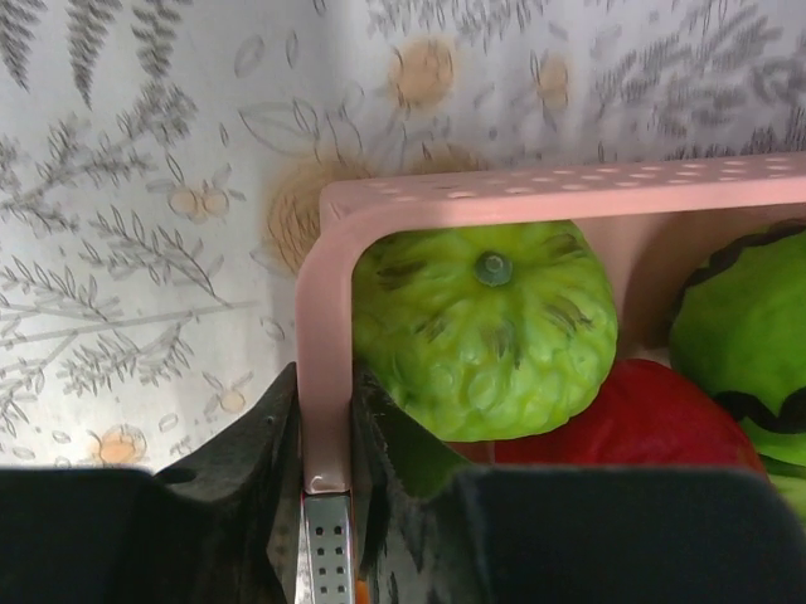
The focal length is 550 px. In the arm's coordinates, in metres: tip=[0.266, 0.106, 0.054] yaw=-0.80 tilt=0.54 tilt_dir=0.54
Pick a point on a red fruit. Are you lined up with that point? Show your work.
Red fruit: pixel (652, 422)
Spot straight below the gripper: (327, 375)
Offset right in the picture ≈ 0.094 m
Offset up in the picture ≈ -0.016 m
Picture right, in the arm's axes = (cos(yaw), sin(yaw)) = (cos(-0.80), sin(-0.80)) = (0.697, -0.717)
Picture up, in the arm's axes = (-sin(yaw), cos(yaw)) = (0.717, 0.697)
Move = offset right × picture right + offset up × picture up = 0.094 × (0.697, -0.717) + (-0.016) × (0.717, 0.697) = (0.054, -0.079) m
Target = tip + move = (0.266, 0.106) + (0.054, -0.079) = (0.320, 0.027) m
Length of the move = √(0.054² + (-0.079)²) = 0.096 m
Lined up (within 0.02 m)? 0.096 ≥ 0.02, so no
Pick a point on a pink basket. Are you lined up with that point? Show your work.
Pink basket: pixel (649, 244)
Spot straight below the gripper: (327, 375)
Offset right in the picture ≈ 0.118 m
Offset up in the picture ≈ 0.025 m
Picture right, in the arm's axes = (cos(yaw), sin(yaw)) = (cos(-0.80), sin(-0.80)) = (0.697, -0.717)
Picture up, in the arm's axes = (-sin(yaw), cos(yaw)) = (0.717, 0.697)
Move = offset right × picture right + offset up × picture up = 0.118 × (0.697, -0.717) + 0.025 × (0.717, 0.697) = (0.100, -0.067) m
Target = tip + move = (0.266, 0.106) + (0.100, -0.067) = (0.366, 0.039) m
Length of the move = √(0.100² + (-0.067)²) = 0.120 m
Lined up (within 0.02 m)? 0.120 ≥ 0.02, so no
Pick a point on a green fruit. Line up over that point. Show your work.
Green fruit: pixel (763, 332)
Spot straight below the gripper: (327, 375)
Offset right in the picture ≈ 0.126 m
Offset up in the picture ≈ 0.008 m
Picture right, in the arm's axes = (cos(yaw), sin(yaw)) = (cos(-0.80), sin(-0.80)) = (0.697, -0.717)
Picture up, in the arm's axes = (-sin(yaw), cos(yaw)) = (0.717, 0.697)
Move = offset right × picture right + offset up × picture up = 0.126 × (0.697, -0.717) + 0.008 × (0.717, 0.697) = (0.094, -0.085) m
Target = tip + move = (0.266, 0.106) + (0.094, -0.085) = (0.360, 0.021) m
Length of the move = √(0.094² + (-0.085)²) = 0.127 m
Lined up to begin with (within 0.02 m)? 0.127 ≥ 0.02, so no
